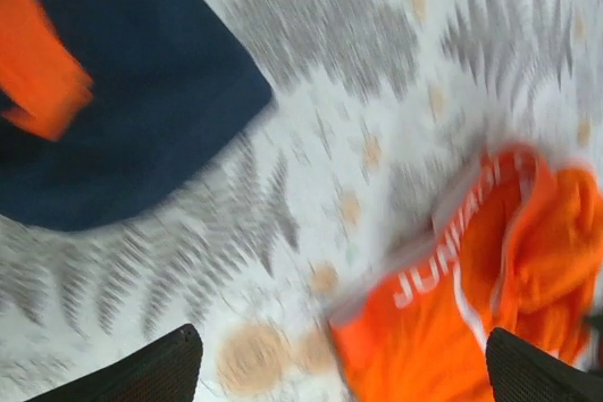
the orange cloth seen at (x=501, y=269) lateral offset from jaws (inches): right 4.0
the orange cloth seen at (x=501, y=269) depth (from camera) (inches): 13.0
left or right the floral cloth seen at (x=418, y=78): right
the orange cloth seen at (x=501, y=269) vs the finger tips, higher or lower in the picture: higher
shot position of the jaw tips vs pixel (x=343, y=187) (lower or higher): lower
